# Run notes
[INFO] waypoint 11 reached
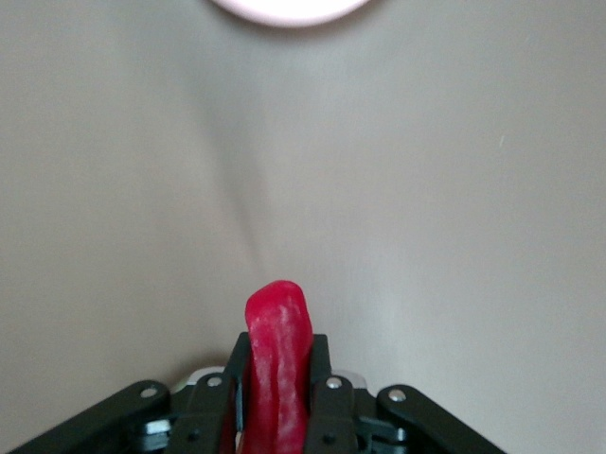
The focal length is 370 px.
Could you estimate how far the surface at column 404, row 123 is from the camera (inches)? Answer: 12.1 inches.
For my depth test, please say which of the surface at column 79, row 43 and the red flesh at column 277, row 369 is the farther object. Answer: The surface at column 79, row 43.
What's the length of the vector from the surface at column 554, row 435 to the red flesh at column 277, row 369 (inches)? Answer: 15.2 inches.
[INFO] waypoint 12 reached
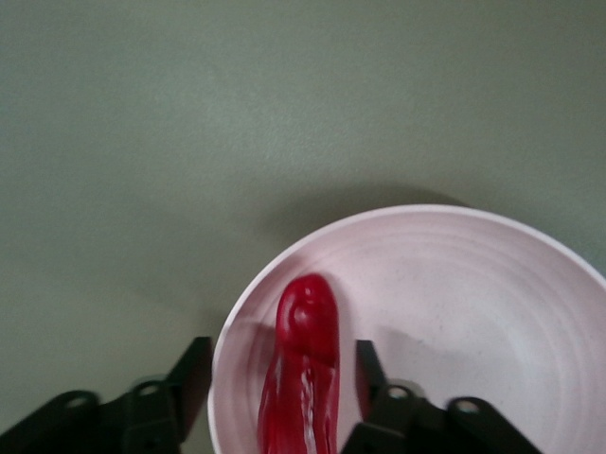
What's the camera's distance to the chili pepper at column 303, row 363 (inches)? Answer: 6.3 inches.
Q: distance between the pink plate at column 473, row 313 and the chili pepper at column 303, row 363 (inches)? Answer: 3.3 inches.
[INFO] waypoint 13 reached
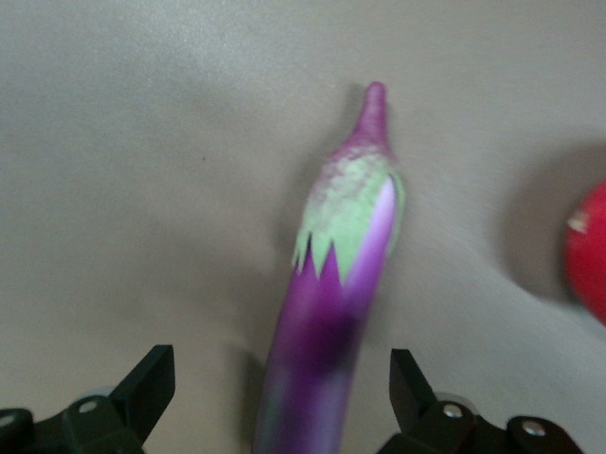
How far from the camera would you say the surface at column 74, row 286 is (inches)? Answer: 7.2 inches.
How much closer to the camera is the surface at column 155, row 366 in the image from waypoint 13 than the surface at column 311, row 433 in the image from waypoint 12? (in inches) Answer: 1.1 inches.
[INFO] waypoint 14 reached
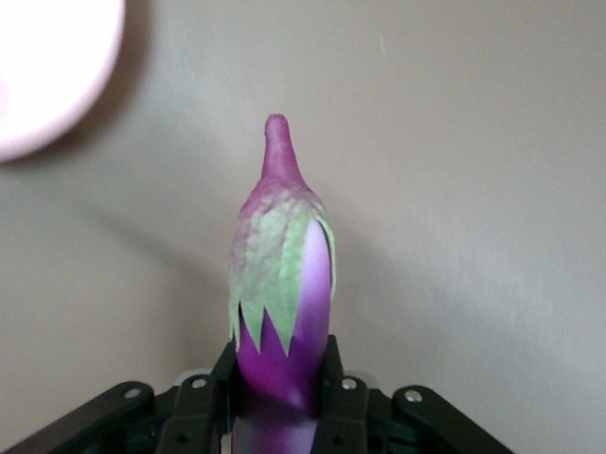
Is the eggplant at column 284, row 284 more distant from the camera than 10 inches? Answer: No.
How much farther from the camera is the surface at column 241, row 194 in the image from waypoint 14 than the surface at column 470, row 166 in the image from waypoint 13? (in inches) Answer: 3.5 inches.
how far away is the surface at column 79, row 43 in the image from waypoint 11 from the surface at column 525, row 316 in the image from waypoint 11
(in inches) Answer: 18.1 inches.
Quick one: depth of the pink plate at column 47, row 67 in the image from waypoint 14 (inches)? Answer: 8.8 inches.
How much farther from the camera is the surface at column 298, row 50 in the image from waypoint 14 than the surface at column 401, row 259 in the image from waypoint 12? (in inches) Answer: 2.5 inches.
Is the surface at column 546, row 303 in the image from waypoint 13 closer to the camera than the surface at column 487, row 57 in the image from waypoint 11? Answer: Yes.
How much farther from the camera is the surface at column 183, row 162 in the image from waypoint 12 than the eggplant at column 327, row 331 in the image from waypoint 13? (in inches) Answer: 2.1 inches.
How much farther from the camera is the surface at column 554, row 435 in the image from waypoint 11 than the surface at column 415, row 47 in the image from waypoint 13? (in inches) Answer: 8.7 inches.
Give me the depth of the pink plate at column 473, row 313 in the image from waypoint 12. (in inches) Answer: 6.9 inches.
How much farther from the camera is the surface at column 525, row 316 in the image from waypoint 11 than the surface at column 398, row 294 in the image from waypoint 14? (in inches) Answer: 3.2 inches.
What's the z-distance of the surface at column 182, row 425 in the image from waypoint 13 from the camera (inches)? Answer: 7.5 inches.
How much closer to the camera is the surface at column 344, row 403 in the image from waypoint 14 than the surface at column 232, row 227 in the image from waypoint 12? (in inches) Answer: 3.4 inches.
